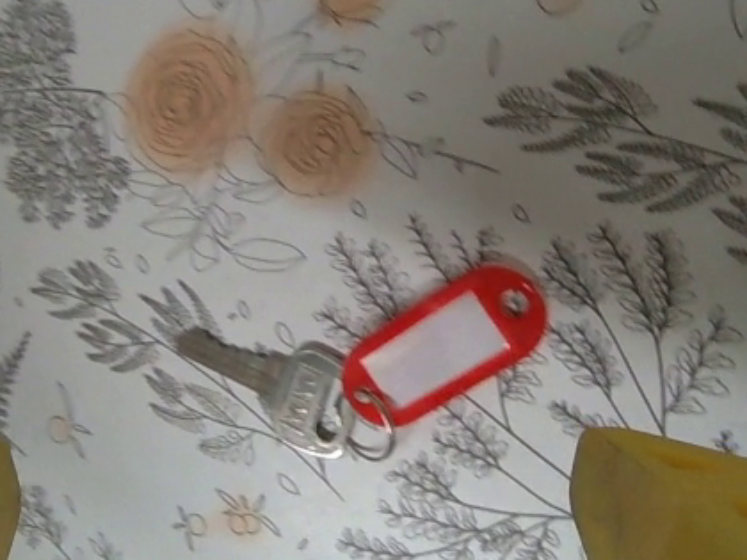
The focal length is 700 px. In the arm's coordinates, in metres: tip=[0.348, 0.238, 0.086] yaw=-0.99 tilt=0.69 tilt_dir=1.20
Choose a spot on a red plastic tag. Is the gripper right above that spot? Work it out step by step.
Red plastic tag: at (477, 326)
Going straight down, the gripper lands at: (421, 390)
Error right in the picture ~ 0.013 m
Error up in the picture ~ 0.014 m
Picture right, in the arm's axes = (cos(yaw), sin(yaw)) = (cos(-0.99), sin(-0.99)) = (0.549, -0.836)
Picture up, in the arm's axes = (-sin(yaw), cos(yaw)) = (0.836, 0.549)
Move = error right * picture right + error up * picture up = 0.013 * (0.549, -0.836) + 0.014 * (0.836, 0.549) = (0.019, -0.003) m
Target = tip + move = (0.348, 0.238) + (0.019, -0.003) = (0.367, 0.235) m
Distance to move = sqrt(0.019**2 + (-0.003)**2) = 0.019 m
Lined up (within 0.02 m)? 0.019 < 0.02, so yes
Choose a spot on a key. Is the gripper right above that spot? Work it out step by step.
Key: at (299, 386)
Going straight down, the gripper lands at: (421, 390)
Error right in the picture ~ -0.032 m
Error up in the picture ~ -0.002 m
Picture right, in the arm's axes = (cos(yaw), sin(yaw)) = (cos(-0.99), sin(-0.99)) = (0.549, -0.836)
Picture up, in the arm's axes = (-sin(yaw), cos(yaw)) = (0.836, 0.549)
Move = error right * picture right + error up * picture up = -0.032 * (0.549, -0.836) + (-0.002) * (0.836, 0.549) = (-0.019, 0.026) m
Target = tip + move = (0.348, 0.238) + (-0.019, 0.026) = (0.329, 0.264) m
Distance to move = sqrt((-0.019)**2 + 0.026**2) = 0.032 m
Lined up (within 0.02 m)? 0.032 >= 0.02, so no
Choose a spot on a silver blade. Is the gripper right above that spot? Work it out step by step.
Silver blade: at (255, 370)
Going straight down, the gripper lands at: (421, 390)
Error right in the picture ~ -0.044 m
Error up in the picture ~ 0.002 m
Picture right, in the arm's axes = (cos(yaw), sin(yaw)) = (cos(-0.99), sin(-0.99)) = (0.549, -0.836)
Picture up, in the arm's axes = (-sin(yaw), cos(yaw)) = (0.836, 0.549)
Move = error right * picture right + error up * picture up = -0.044 * (0.549, -0.836) + 0.002 * (0.836, 0.549) = (-0.022, 0.038) m
Target = tip + move = (0.348, 0.238) + (-0.022, 0.038) = (0.326, 0.276) m
Distance to move = sqrt((-0.022)**2 + 0.038**2) = 0.044 m
Lined up (within 0.02 m)? 0.044 >= 0.02, so no
